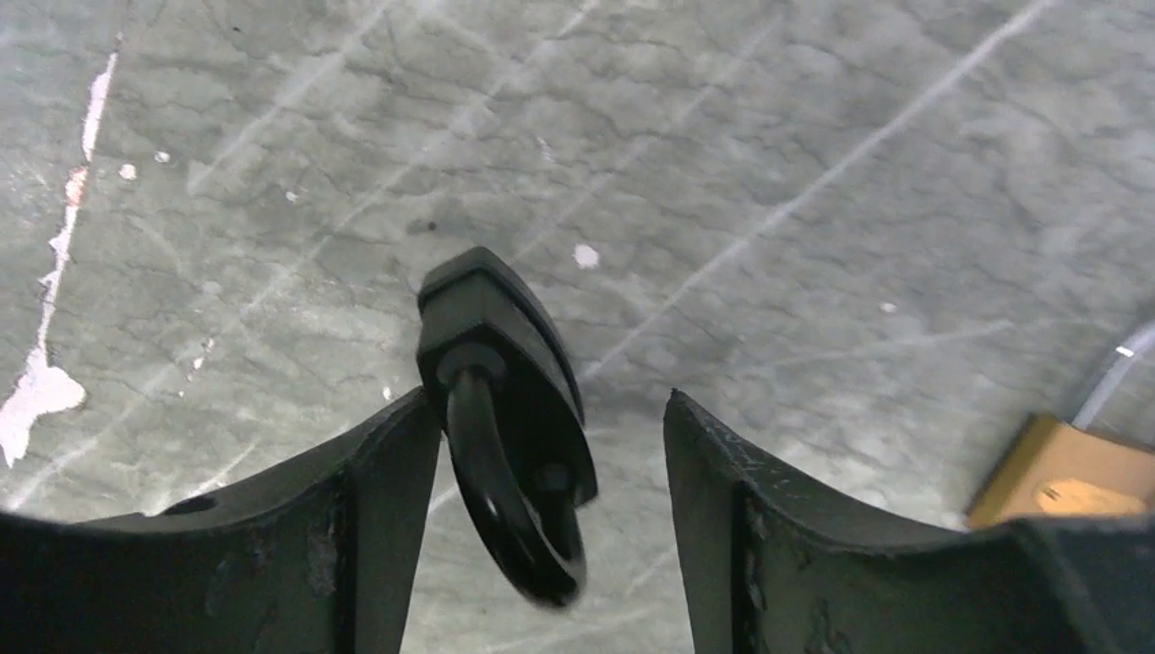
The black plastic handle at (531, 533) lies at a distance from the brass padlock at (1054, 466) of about 20.5 centimetres.
